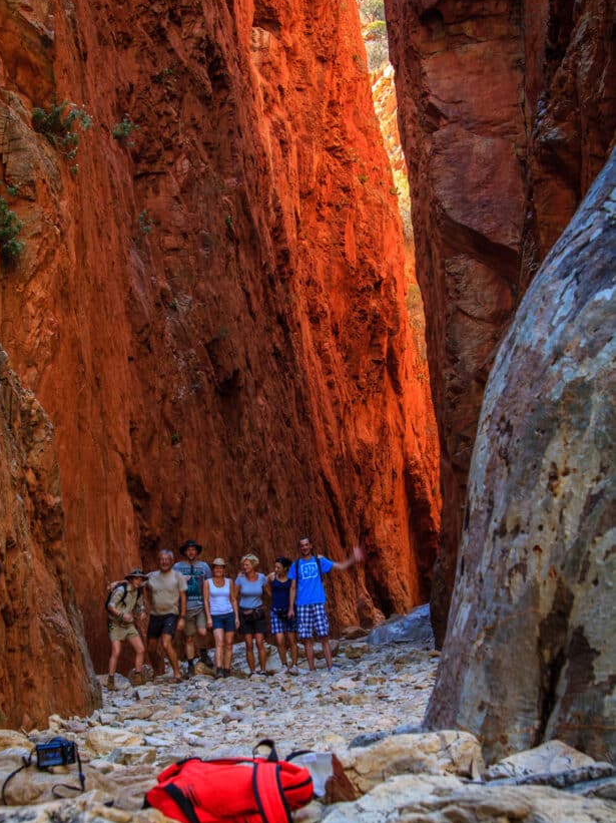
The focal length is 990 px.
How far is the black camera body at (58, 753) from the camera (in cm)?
453.9
